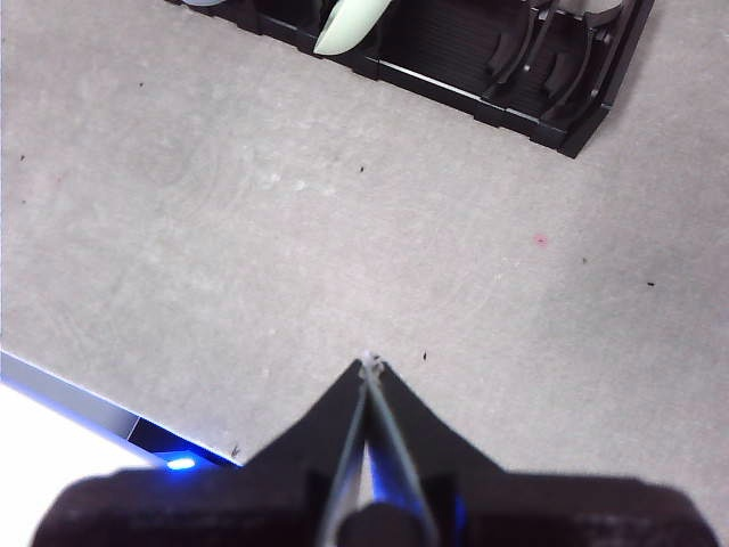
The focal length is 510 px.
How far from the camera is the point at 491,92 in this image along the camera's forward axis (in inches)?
16.58

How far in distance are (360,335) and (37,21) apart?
1.402 ft

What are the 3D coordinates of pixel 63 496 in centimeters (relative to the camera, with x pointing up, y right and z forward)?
(-2.4, -3.3, 5.4)

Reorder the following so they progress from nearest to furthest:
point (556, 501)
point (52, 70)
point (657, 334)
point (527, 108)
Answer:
point (556, 501) < point (657, 334) < point (527, 108) < point (52, 70)

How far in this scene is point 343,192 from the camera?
0.436 m

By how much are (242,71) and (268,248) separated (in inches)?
6.61

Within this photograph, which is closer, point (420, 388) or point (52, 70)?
point (420, 388)

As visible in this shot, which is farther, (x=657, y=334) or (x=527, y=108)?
(x=527, y=108)

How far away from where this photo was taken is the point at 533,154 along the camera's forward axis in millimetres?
434

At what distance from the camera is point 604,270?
411mm

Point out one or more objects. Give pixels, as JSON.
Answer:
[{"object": "rack", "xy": [535, 80]}]

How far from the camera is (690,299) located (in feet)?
1.321

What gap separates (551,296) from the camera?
409 millimetres

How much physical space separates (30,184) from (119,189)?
0.080 meters

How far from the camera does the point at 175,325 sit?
41.8 cm

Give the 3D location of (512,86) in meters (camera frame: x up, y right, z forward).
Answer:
(0.149, 0.111, 0.413)

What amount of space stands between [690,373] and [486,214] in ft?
0.640

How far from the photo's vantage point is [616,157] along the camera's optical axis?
0.430 meters
